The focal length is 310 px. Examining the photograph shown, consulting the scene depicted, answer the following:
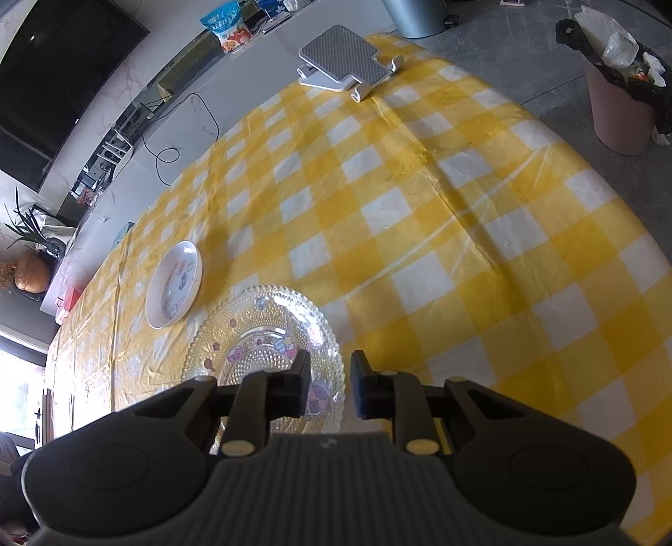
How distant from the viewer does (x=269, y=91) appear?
1222 millimetres

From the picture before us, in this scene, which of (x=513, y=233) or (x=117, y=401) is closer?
(x=513, y=233)

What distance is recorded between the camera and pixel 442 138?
0.21 m

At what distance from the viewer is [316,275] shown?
218mm

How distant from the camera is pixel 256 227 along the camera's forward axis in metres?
0.28

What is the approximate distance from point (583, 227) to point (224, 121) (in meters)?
1.50

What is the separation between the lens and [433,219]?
0.606 ft

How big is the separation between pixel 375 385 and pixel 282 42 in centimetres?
144.3

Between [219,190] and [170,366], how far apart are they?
0.20 m

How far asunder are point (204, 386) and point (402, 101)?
0.896 ft

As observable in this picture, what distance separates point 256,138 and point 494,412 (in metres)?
0.37

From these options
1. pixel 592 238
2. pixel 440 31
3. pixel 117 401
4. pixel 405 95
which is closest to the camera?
pixel 592 238

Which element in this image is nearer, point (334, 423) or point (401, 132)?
point (334, 423)

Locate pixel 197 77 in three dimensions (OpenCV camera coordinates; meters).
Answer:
(-0.670, -1.034, 1.231)

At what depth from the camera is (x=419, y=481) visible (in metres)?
0.05

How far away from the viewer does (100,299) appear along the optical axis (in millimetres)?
458

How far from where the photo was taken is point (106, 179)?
4.576 feet

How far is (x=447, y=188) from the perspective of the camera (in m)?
0.19

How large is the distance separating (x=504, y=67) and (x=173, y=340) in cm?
110.3

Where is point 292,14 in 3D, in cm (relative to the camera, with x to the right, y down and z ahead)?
(-16.4, -115.8, 98.5)

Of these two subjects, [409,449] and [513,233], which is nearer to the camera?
[409,449]

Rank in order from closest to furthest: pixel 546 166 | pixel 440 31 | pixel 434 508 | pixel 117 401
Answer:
pixel 434 508 < pixel 546 166 < pixel 117 401 < pixel 440 31

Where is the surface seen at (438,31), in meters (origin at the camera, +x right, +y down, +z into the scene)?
(0.436, -1.022, 0.920)
